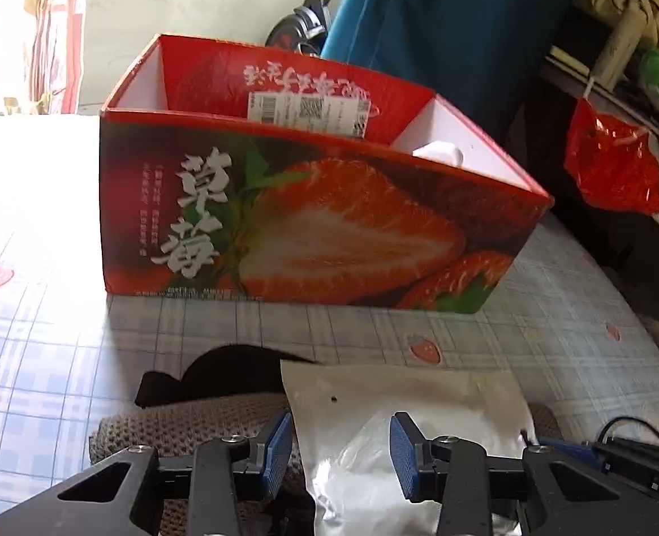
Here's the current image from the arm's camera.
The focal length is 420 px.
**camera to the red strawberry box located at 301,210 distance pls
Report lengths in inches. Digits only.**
9.9

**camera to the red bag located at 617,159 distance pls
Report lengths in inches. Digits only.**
17.3

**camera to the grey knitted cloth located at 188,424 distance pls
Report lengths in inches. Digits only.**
6.7

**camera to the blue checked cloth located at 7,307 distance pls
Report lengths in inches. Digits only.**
8.8

